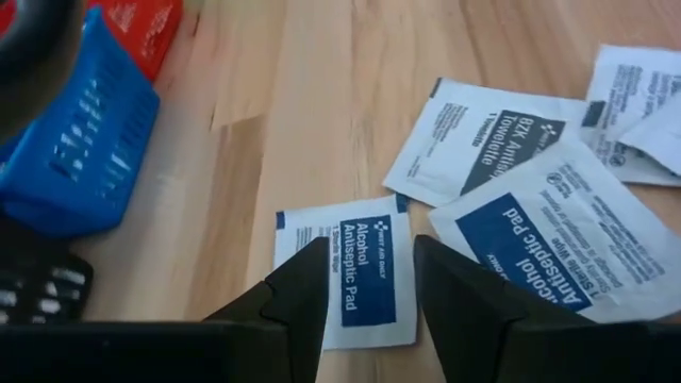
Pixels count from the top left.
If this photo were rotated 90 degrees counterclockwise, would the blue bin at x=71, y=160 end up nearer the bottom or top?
bottom
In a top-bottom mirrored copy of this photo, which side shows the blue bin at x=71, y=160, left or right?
left
